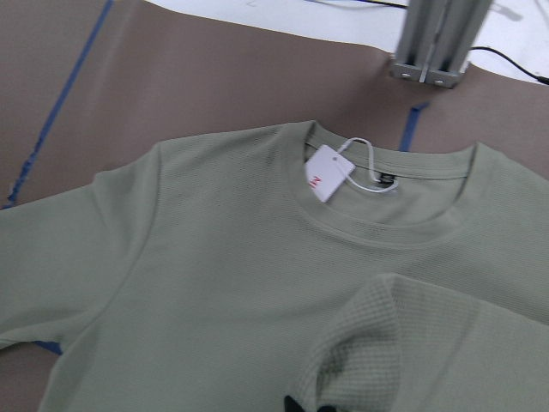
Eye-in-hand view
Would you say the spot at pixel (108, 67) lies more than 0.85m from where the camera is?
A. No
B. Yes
A. No
